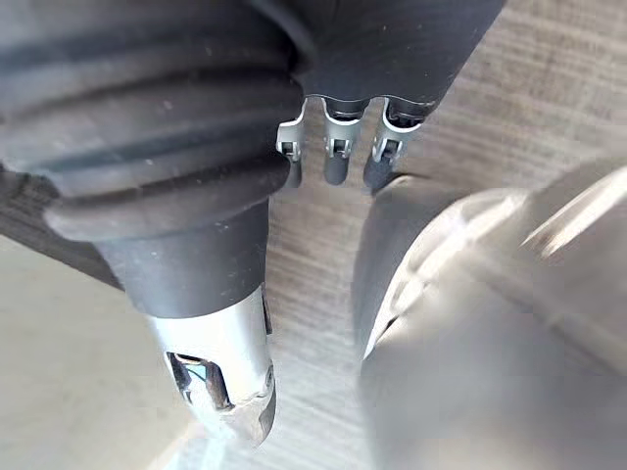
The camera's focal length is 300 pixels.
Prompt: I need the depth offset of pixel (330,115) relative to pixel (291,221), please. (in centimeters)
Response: around -46.8 centimeters

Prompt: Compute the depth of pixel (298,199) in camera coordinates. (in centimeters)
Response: around 59.6 centimeters

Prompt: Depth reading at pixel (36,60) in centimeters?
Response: around 3.8 centimeters

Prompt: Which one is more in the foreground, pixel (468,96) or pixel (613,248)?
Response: pixel (613,248)

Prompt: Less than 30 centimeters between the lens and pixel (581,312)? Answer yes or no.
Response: yes

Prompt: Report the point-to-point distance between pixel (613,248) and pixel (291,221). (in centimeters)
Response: around 51.0 centimeters

